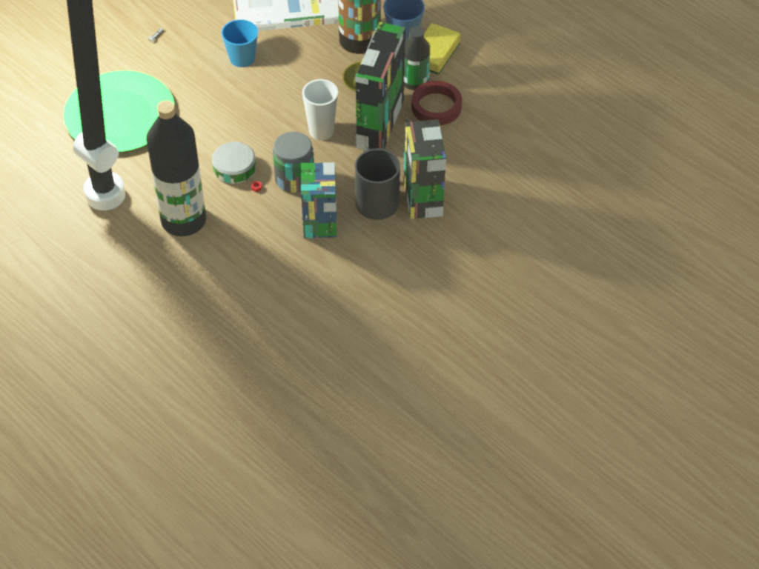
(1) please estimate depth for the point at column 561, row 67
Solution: about 315 cm
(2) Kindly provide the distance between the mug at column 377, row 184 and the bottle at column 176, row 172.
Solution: about 37 cm
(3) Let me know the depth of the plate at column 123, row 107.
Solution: about 307 cm
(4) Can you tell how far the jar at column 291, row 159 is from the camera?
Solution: about 287 cm
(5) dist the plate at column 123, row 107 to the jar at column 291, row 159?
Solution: about 43 cm
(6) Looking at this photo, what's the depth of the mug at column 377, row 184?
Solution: about 282 cm
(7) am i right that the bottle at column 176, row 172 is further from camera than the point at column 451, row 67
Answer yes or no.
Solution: no
